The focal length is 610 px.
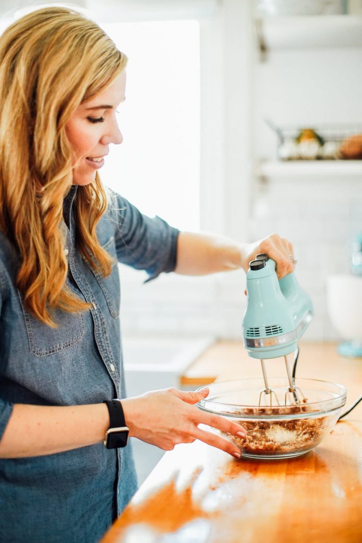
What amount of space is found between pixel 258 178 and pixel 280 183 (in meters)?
0.11

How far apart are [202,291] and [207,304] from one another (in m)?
0.06

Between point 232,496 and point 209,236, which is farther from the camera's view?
point 209,236

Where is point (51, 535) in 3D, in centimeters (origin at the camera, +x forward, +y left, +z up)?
(118, 25, -51)

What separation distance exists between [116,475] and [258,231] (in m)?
1.46

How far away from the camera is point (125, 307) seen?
2.68 meters

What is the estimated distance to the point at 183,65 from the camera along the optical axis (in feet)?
8.62

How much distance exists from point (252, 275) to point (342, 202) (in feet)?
4.73

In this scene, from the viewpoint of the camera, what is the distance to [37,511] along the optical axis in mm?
1171

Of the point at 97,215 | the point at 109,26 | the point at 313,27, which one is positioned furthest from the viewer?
the point at 109,26

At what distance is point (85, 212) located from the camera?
4.39 feet

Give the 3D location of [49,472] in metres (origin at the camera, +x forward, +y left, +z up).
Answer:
(1.18, 0.25, -0.39)

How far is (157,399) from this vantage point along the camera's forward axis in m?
1.08

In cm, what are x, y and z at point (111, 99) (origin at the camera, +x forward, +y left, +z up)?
(117, 13, 33)

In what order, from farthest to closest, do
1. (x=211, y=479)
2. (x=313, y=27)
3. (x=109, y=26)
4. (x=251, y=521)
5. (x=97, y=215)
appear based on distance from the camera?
(x=109, y=26)
(x=313, y=27)
(x=97, y=215)
(x=211, y=479)
(x=251, y=521)

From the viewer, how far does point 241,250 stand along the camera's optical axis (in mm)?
1500

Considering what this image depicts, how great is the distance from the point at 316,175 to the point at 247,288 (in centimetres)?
138

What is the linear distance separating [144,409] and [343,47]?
6.25 feet

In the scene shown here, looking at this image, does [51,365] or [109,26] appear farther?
[109,26]

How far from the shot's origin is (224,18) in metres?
2.47

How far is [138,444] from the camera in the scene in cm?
209

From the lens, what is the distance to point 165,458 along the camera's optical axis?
116 centimetres
